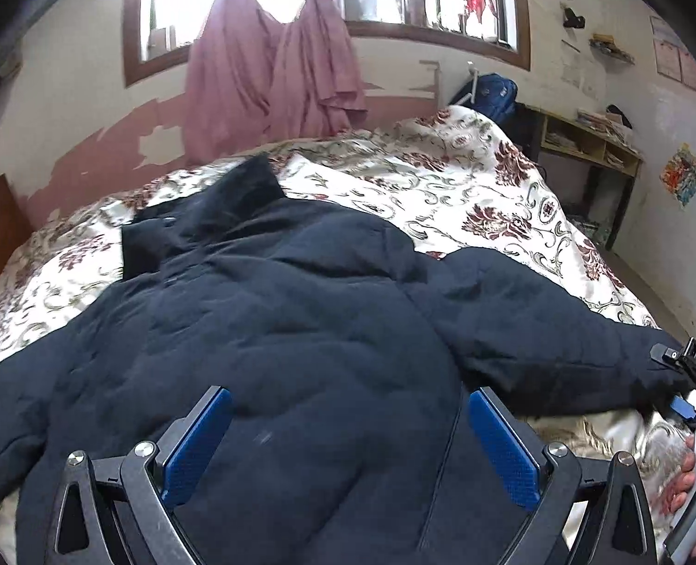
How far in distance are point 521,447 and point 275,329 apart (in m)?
0.17

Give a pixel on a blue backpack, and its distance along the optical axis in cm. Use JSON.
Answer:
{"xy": [491, 93], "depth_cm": 79.0}

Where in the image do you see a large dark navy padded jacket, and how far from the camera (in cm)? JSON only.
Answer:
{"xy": [286, 332], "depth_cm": 20.0}

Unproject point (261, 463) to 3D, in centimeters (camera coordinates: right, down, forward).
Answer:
(-4.5, 9.2, 12.0)

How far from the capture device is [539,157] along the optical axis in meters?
0.81

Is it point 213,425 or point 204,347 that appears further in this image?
point 204,347

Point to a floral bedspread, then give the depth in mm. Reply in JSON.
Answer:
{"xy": [448, 185], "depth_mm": 675}

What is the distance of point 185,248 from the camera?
0.28m

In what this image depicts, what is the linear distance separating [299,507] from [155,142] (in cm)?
124.6

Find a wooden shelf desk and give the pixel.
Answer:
(587,142)

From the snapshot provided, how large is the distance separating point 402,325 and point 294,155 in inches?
25.83

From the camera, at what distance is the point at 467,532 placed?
9.9 centimetres

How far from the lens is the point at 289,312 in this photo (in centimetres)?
21.4

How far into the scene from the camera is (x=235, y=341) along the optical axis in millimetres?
189

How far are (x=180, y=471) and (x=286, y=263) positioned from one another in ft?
0.70

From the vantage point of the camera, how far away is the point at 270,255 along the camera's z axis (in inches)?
10.47

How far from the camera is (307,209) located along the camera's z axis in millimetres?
316

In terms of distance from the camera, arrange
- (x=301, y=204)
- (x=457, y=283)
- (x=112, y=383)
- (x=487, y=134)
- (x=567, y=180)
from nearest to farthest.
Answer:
(x=112, y=383) < (x=457, y=283) < (x=301, y=204) < (x=487, y=134) < (x=567, y=180)

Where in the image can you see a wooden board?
(0,226)

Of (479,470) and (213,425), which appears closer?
(213,425)

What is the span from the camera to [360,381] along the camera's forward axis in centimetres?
17.6

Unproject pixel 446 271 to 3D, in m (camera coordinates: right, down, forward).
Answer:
(0.107, -0.013, 0.301)
